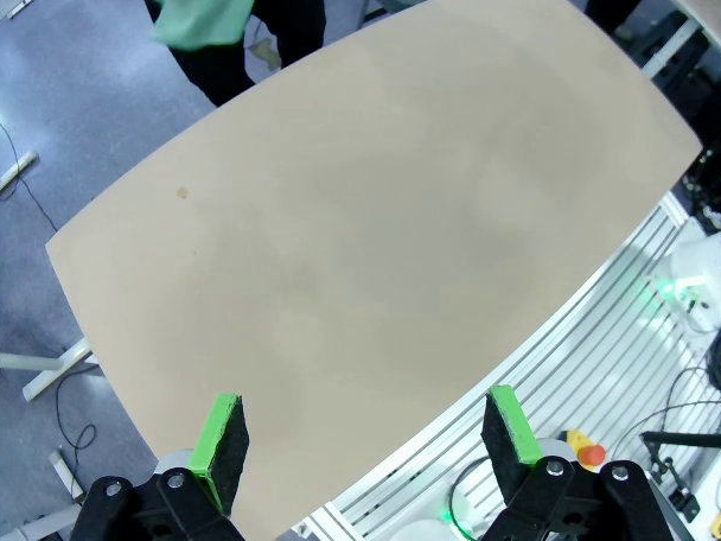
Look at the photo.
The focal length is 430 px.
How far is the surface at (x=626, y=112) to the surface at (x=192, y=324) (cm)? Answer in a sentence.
A string stretched from the surface at (x=626, y=112) to the surface at (x=192, y=324) would measure 88.9 cm.
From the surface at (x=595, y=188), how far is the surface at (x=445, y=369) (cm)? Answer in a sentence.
The real-world distance between the surface at (x=595, y=188) and the surface at (x=445, y=369) is approximately 41.7 cm.
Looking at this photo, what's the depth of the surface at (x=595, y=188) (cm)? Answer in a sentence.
The distance between the camera and the surface at (x=595, y=188) comes out to 66.7 cm.
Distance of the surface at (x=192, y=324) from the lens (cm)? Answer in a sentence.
Looking through the camera, the surface at (x=192, y=324) is about 58.3 cm away.
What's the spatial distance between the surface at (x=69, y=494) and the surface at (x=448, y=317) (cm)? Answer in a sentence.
A straight line from the surface at (x=69, y=494) to the surface at (x=448, y=317) would be 165.2 cm long.
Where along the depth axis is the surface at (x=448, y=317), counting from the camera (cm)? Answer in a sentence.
Relative to the camera, the surface at (x=448, y=317) sits at a depth of 60.1 cm.
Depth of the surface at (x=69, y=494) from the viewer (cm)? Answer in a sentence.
Measured from the camera, the surface at (x=69, y=494) is 125.5 cm away.
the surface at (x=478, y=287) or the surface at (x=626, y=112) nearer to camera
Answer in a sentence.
Of the surface at (x=478, y=287) and the surface at (x=626, y=112), the shallower in depth is the surface at (x=478, y=287).
